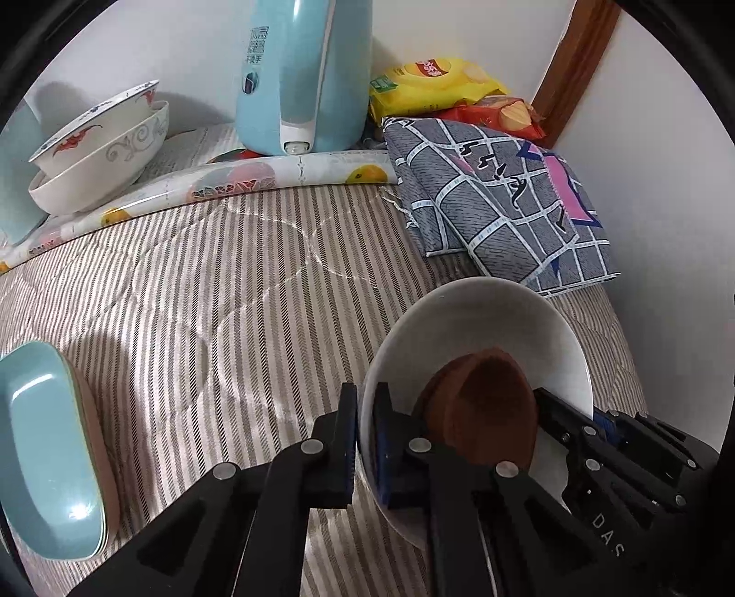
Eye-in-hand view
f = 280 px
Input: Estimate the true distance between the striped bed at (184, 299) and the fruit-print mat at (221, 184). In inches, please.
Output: 4
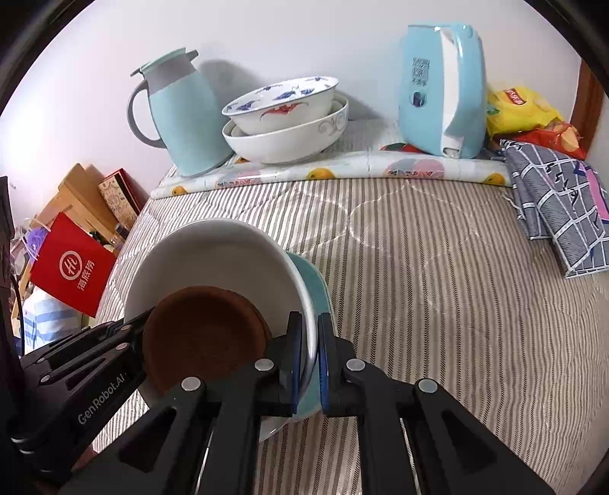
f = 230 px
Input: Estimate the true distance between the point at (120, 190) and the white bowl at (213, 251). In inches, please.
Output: 28
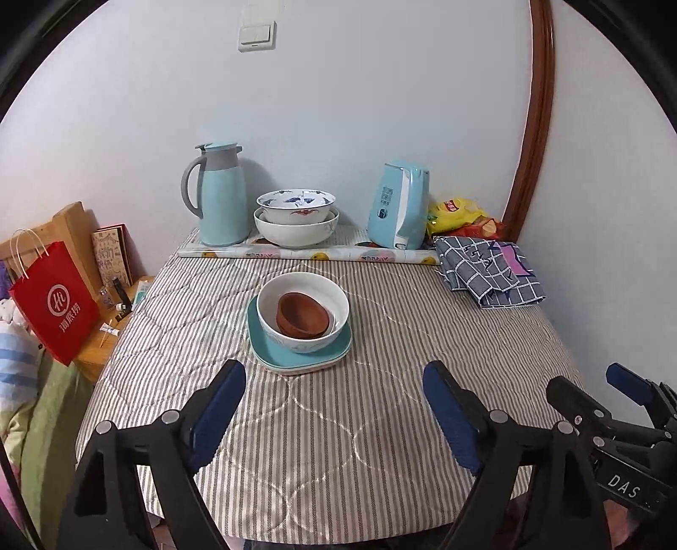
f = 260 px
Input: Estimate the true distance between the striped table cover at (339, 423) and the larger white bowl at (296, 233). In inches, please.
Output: 14
